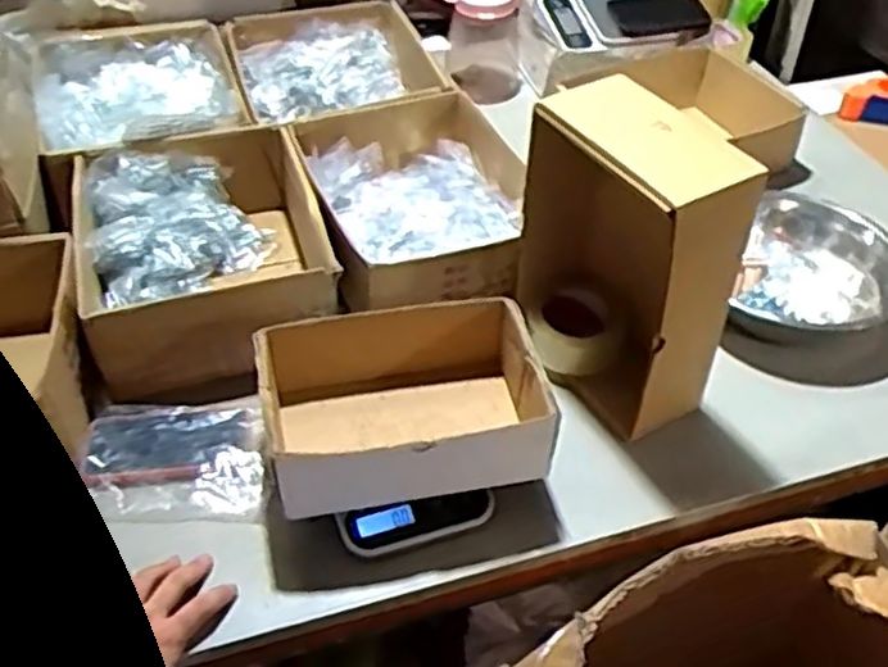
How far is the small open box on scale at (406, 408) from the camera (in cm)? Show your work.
Edges: (265, 429), (550, 383)
Actual span ≈ 27.9 cm
Span in pixels = sqrt((550 - 265)^2 + (429 - 383)^2) = 289 px
Focal length ≈ 880 px
Depth = focal length * actual span / span in pixels = 880 * 27.9 / 289 = 85.0 cm
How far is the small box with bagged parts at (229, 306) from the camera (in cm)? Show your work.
Edges: (206, 135), (206, 400)
Actual span ≈ 31.9 cm
Span in pixels = 400 - 135 = 265 px
Depth = focal length * actual span / span in pixels = 880 * 31.9 / 265 = 105.9 cm
